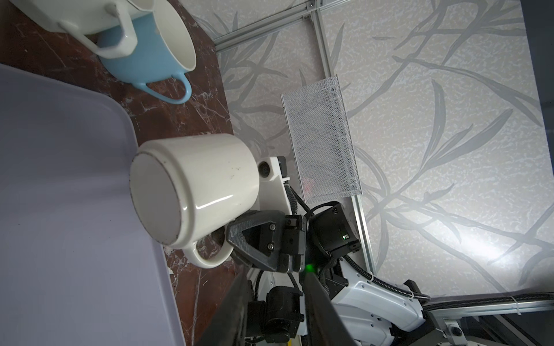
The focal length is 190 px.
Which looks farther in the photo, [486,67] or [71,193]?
[486,67]

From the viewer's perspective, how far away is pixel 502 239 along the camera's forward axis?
627 mm

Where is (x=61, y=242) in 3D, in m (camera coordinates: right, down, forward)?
(-0.204, 0.063, 0.184)

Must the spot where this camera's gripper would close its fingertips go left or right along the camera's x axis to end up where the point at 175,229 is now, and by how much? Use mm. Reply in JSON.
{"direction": "left", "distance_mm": 70}

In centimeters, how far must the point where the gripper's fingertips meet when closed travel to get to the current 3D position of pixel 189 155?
9.6

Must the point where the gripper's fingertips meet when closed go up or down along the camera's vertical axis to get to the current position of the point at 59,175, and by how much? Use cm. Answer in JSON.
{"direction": "up", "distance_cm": 4.7}

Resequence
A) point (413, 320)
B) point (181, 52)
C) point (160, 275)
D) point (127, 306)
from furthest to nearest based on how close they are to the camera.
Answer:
point (413, 320) > point (181, 52) > point (160, 275) > point (127, 306)

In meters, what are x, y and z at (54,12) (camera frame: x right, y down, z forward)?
(-0.213, -0.144, 0.187)

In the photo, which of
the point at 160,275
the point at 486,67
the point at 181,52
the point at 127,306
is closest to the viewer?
the point at 127,306

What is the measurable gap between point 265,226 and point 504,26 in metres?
0.933

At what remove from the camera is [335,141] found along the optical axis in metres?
0.680

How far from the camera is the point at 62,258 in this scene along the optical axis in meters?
0.182

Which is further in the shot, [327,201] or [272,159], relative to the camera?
[327,201]

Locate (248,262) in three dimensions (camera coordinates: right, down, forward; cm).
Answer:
(-3.1, 9.7, 22.2)

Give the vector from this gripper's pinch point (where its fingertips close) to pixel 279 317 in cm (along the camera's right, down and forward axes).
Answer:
(0.6, 22.2, 29.1)

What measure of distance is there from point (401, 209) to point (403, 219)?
0.105 ft

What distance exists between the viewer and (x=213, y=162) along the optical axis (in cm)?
14.7

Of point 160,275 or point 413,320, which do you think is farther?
point 413,320

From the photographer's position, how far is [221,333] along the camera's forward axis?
0.060 m

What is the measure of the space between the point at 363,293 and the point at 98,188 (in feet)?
1.381

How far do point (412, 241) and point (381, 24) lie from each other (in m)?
0.706

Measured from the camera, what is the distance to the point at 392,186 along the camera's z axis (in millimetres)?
679

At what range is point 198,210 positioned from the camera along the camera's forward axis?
0.438ft

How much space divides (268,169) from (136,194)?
0.155 meters

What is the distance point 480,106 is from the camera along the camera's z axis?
2.032ft

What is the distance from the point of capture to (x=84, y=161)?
21.6 cm

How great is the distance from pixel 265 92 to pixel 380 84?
408mm
